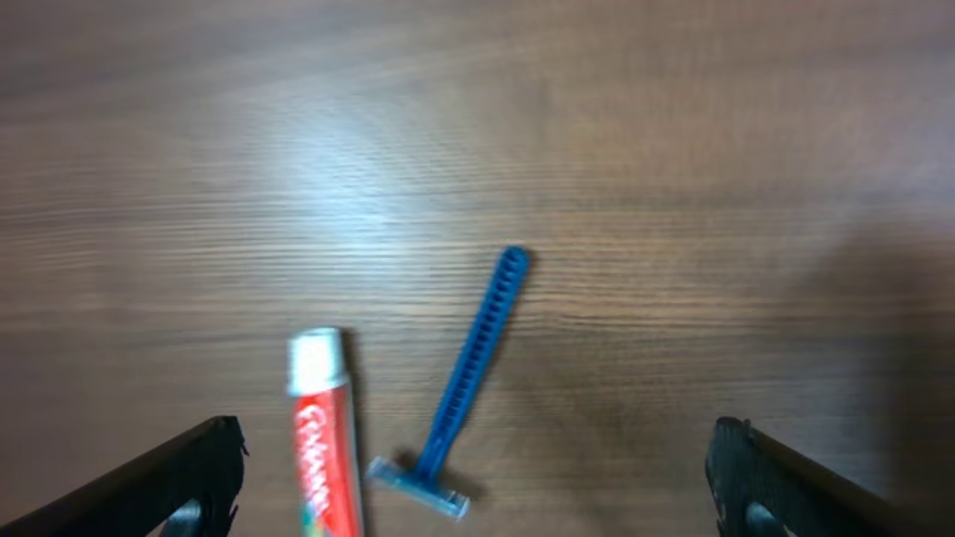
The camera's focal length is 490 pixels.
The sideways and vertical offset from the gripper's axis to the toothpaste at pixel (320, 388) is 67 millimeters left and 64 millimeters down.
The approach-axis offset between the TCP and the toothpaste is 92 millimeters.
